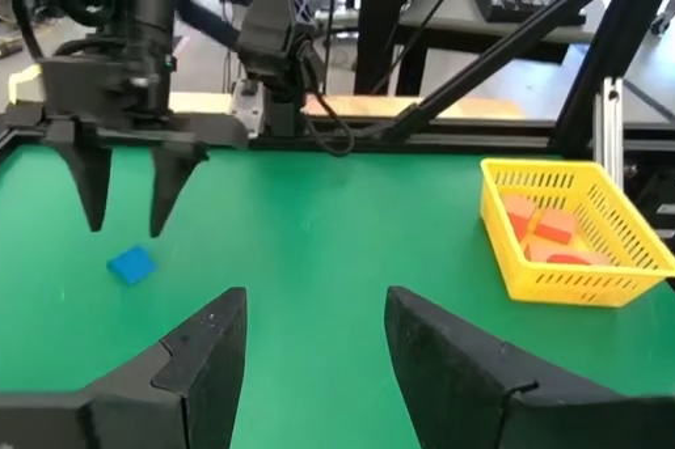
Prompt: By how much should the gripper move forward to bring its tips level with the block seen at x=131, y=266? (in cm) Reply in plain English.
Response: The gripper's remaining advance to be level with the block seen at x=131, y=266 is 26.7 cm.

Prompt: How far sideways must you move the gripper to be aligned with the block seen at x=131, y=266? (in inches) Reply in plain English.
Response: For the fingers to line up with the block seen at x=131, y=266, the hand should shift 5.8 in left.

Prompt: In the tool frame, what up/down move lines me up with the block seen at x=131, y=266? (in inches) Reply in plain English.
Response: The up/down offset of the block seen at x=131, y=266 from the tool axis, in the end effector's frame, is 4.1 in down.

